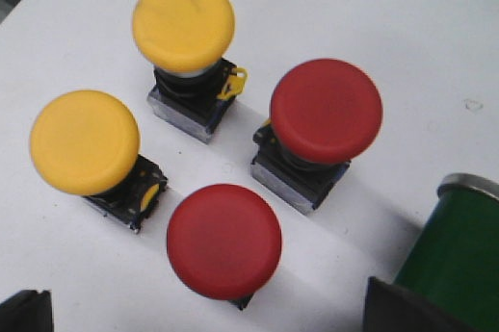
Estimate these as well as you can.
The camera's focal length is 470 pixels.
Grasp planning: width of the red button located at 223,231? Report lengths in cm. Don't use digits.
Four centimetres
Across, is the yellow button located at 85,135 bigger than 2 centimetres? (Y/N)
Y
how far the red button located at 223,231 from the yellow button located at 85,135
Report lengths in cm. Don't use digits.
Six centimetres
